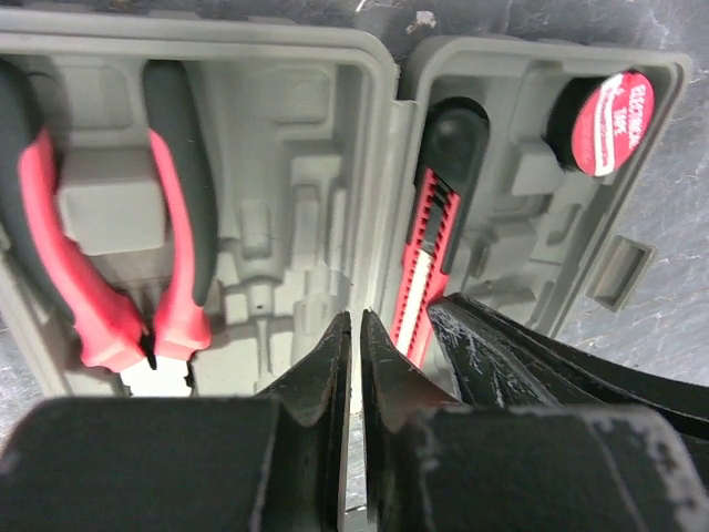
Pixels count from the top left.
depth order pixel (671, 191) vs pixel (410, 372) - farther:
pixel (671, 191)
far object pixel (359, 245) vs pixel (672, 292):
pixel (672, 292)
pixel (660, 31) z distance from camera (cm):
18.3
pixel (429, 267) distance to camera (cm):
18.8
camera depth of pixel (564, 345) (cm):
16.7
